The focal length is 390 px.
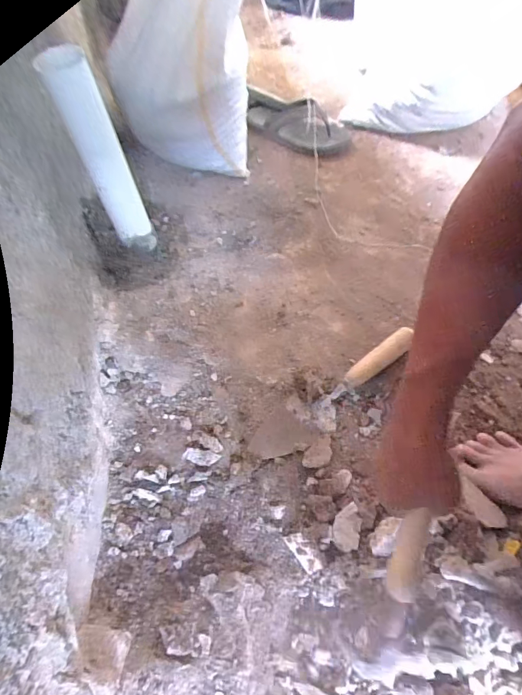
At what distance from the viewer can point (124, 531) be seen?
0.49 m

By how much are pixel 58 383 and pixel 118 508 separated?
18.3 cm

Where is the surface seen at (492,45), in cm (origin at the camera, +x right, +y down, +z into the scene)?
(48.0, -62.9, 81.3)

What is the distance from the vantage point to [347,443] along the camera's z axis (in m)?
0.58

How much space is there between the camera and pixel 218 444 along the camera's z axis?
556mm

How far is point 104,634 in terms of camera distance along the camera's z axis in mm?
397

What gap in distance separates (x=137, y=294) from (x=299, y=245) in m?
0.32

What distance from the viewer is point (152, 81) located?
764 mm

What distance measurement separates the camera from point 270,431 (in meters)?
0.58

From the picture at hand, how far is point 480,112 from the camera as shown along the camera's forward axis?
92.7 cm

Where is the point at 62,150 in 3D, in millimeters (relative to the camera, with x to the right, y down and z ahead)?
(-306, -304, 603)

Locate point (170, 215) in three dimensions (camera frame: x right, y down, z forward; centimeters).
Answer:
(-17.9, -26.3, 77.7)

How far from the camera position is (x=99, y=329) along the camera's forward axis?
1.979 feet

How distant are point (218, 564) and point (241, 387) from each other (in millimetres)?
242

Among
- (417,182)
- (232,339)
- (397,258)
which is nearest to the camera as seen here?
(232,339)

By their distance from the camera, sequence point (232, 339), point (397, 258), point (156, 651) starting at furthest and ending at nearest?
point (397, 258), point (232, 339), point (156, 651)

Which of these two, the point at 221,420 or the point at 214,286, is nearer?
the point at 221,420

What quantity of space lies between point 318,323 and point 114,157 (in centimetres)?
40.3

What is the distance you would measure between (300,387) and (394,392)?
0.15 meters

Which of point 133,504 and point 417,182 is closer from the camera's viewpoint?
point 133,504

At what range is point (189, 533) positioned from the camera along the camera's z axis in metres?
0.50

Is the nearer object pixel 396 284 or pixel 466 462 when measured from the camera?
pixel 466 462

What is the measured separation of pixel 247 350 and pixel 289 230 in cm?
28.6
